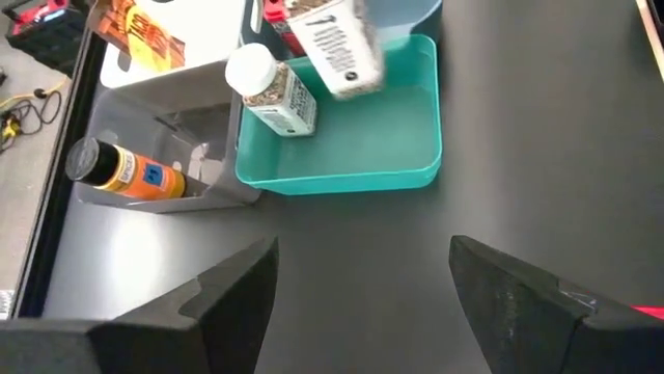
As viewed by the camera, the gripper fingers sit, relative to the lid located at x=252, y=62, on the right.
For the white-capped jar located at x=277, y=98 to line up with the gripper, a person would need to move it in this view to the right.
